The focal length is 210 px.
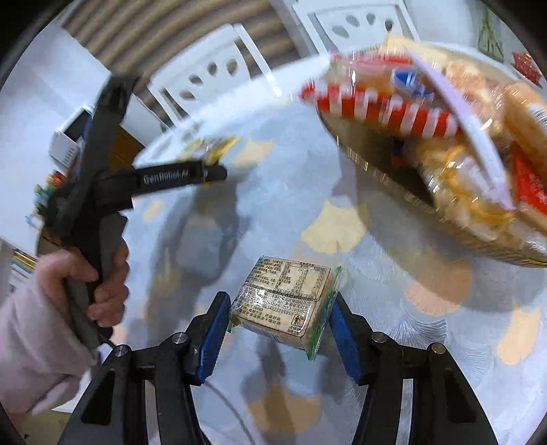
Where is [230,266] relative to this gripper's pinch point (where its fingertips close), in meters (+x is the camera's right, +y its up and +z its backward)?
(-0.038, 0.014, -0.045)

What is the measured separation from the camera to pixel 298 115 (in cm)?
22.7

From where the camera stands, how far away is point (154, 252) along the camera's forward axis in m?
0.237

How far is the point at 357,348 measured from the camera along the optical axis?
0.228 ft

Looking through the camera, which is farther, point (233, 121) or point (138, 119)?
point (138, 119)

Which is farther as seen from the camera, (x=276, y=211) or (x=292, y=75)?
(x=292, y=75)

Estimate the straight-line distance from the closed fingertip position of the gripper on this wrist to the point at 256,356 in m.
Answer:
0.048

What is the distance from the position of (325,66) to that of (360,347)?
0.428m

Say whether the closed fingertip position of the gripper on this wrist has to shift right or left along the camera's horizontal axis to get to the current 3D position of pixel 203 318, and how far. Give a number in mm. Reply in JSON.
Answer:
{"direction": "left", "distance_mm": 34}

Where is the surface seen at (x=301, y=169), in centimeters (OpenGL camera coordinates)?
(2.5, 6.5, -18.5)

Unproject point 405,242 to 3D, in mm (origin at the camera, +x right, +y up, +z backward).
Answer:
(88, -2, -121)

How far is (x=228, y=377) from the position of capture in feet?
0.429

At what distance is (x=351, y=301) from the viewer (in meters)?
0.124

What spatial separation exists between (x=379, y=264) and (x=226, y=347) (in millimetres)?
126

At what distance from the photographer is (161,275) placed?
0.214 metres

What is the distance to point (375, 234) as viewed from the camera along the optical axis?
13.1 centimetres

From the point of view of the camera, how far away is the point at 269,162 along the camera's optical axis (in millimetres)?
209

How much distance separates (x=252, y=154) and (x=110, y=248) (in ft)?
0.591

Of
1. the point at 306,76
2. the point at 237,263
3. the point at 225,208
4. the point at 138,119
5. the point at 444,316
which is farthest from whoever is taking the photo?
the point at 138,119

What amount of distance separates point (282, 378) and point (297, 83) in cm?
39.8

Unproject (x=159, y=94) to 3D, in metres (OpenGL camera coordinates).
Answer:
(-0.382, 0.482, -0.492)

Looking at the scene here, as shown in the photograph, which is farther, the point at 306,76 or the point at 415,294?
the point at 306,76

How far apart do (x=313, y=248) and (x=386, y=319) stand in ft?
0.235

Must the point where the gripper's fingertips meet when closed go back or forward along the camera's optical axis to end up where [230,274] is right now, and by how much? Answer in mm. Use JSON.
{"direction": "forward", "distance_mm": 42}

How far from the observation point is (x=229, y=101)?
364mm

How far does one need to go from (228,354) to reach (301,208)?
12.9 cm

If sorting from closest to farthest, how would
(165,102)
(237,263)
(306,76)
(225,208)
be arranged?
(237,263)
(225,208)
(306,76)
(165,102)
